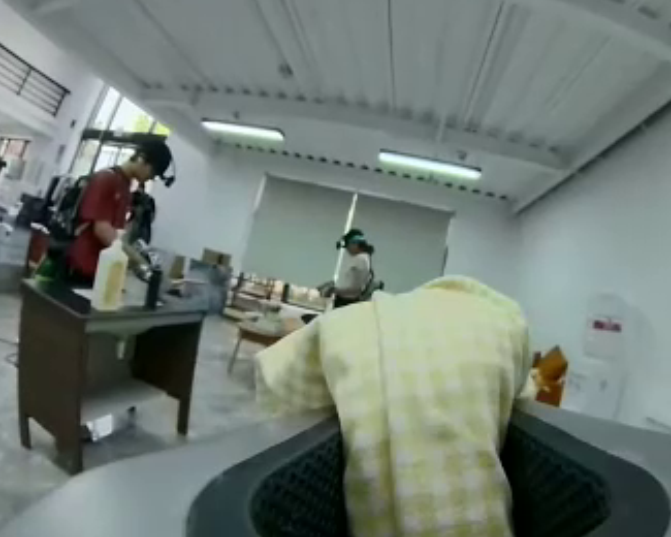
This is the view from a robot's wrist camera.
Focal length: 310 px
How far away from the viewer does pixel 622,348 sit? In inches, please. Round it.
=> ~58 inches
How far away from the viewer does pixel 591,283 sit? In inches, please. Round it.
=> ~81 inches
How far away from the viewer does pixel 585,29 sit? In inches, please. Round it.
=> ~47 inches
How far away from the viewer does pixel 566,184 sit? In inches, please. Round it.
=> ~109 inches
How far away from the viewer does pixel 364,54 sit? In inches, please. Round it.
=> ~88 inches
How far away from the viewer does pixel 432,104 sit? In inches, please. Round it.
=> ~103 inches
